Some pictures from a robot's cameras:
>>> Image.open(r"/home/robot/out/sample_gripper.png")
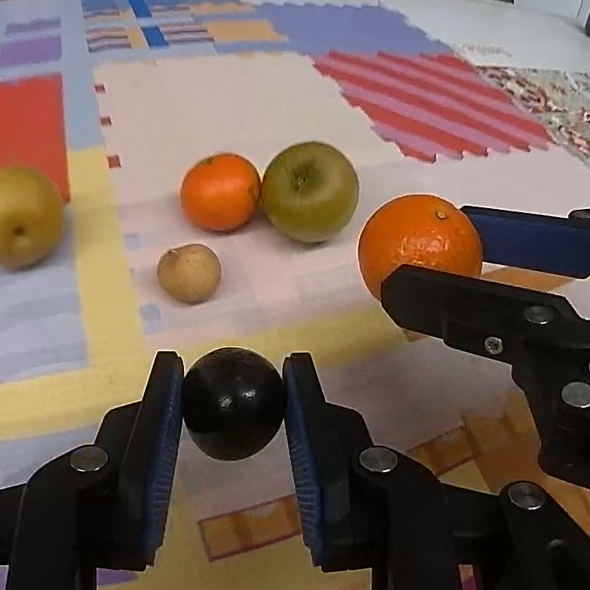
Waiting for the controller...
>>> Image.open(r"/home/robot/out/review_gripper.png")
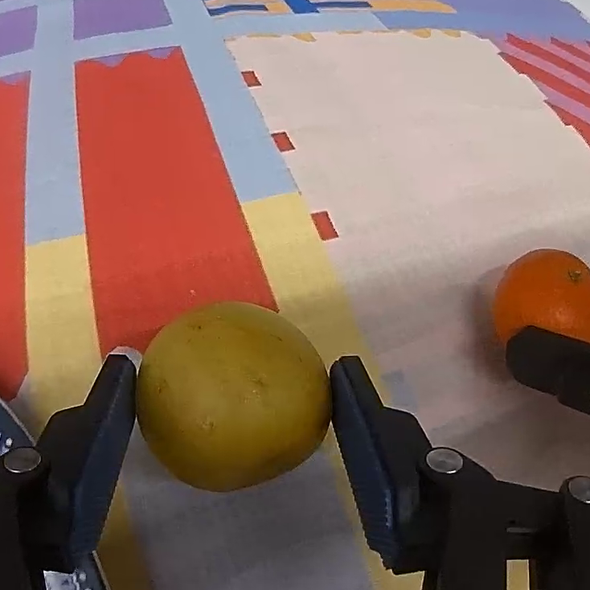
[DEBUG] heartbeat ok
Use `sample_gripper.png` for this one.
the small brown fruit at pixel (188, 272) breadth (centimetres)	2.9
